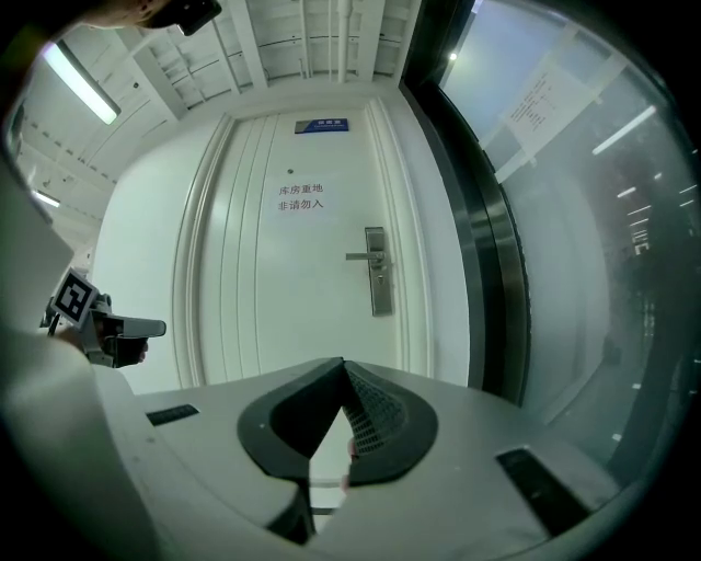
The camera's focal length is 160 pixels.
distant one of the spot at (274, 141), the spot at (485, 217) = The spot at (274, 141).
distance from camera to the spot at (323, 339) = 55.1 centimeters.
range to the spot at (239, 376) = 50.0 centimeters.
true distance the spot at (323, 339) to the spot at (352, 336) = 9.9 centimeters.
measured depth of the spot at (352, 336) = 55.9 centimeters.
